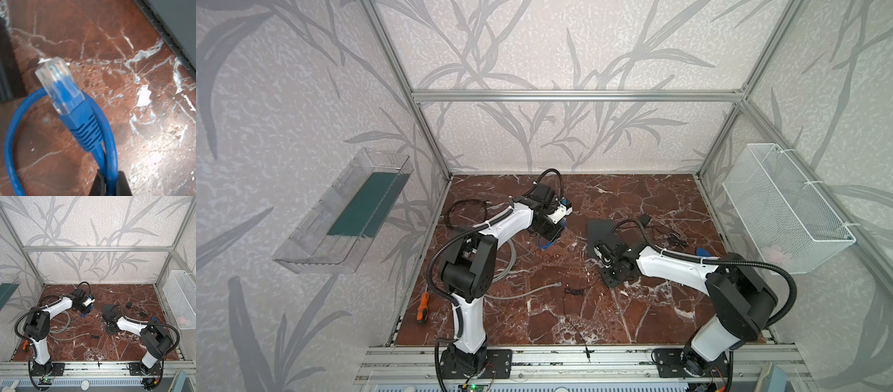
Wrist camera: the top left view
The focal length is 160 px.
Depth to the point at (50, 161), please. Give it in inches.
Around 6.0in

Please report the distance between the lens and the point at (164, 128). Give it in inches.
Around 6.3in

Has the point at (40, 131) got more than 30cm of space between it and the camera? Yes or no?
No

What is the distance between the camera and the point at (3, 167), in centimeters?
Around 15.0cm

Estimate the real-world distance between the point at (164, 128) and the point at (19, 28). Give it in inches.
Around 6.4in

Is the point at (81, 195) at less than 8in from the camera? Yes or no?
Yes

